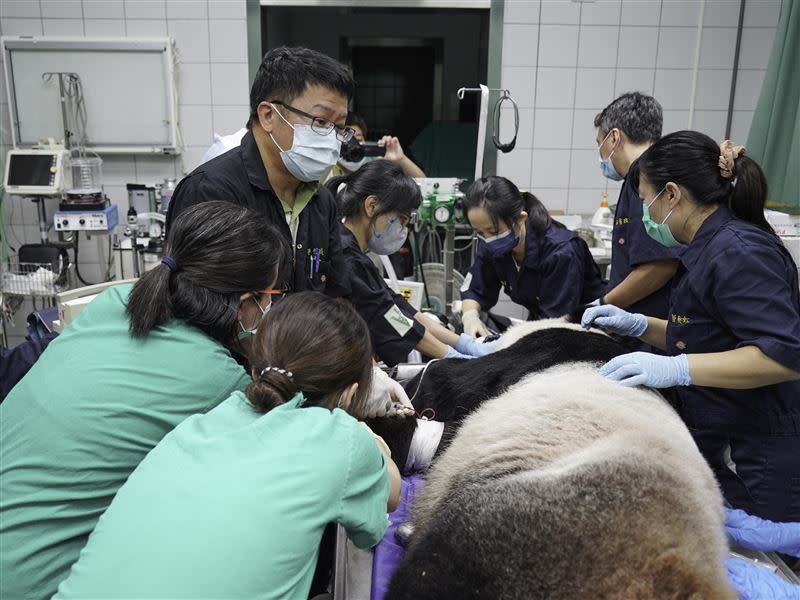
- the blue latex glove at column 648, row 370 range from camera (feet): 6.2
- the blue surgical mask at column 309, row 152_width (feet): 0.5
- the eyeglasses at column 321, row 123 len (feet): 0.6
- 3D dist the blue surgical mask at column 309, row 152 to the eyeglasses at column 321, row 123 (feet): 0.2
